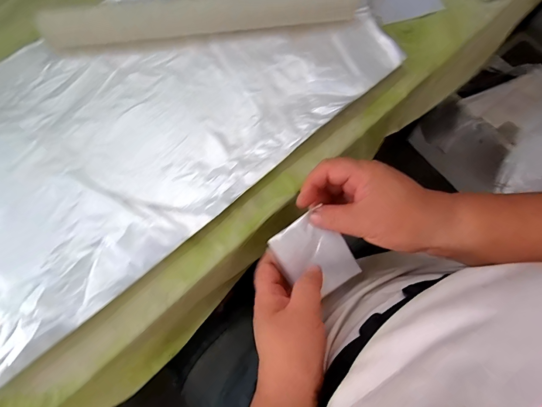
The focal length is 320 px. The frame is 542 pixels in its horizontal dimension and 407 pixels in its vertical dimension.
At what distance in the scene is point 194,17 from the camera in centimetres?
38.1

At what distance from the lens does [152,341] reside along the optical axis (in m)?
0.40

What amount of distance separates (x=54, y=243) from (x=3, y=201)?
0.238ft

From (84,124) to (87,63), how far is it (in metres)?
0.08

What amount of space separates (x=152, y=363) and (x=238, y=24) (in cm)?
43.6

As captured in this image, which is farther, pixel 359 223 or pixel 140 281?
pixel 140 281

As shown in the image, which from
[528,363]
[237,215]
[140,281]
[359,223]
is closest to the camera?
[528,363]

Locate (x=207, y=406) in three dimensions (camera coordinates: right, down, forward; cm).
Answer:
(-7.6, 24.4, 38.6)

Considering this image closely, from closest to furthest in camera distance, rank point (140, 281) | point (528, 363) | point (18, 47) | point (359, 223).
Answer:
point (528, 363), point (359, 223), point (140, 281), point (18, 47)

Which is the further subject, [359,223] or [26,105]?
[26,105]

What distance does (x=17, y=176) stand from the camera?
0.33 metres

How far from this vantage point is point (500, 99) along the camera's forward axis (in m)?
0.81

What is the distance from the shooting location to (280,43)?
0.39 m

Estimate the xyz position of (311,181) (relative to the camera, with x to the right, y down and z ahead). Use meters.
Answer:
(0.038, -0.021, 0.299)

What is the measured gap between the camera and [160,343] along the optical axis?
40.6 cm

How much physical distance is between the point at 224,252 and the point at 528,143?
2.806 feet

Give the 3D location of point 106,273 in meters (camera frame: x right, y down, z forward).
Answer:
(-0.160, 0.068, 0.312)

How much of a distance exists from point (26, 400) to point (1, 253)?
138mm

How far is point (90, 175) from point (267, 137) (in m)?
0.19

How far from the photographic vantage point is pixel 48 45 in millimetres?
370

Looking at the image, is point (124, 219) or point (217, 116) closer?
point (124, 219)

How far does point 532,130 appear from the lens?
80.1 cm

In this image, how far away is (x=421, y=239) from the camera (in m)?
0.27
